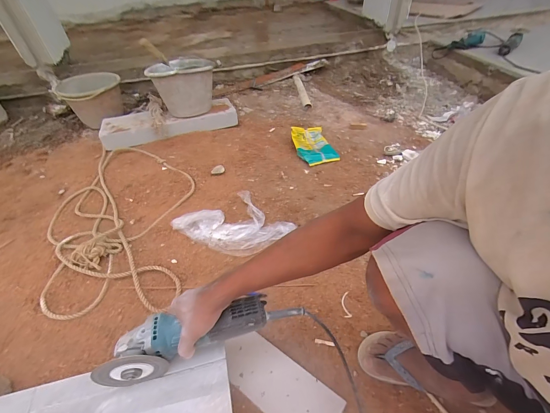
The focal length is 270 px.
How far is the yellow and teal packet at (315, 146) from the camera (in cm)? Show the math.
Edge pixels: (291, 127), (339, 160)
Real span ~ 25.4 cm
Apparent span = sqrt((339 - 291)**2 + (160 - 127)**2) = 58 px
Depth = focal length * real span / apparent span = 270 * 25.4 / 58 = 118.2 cm
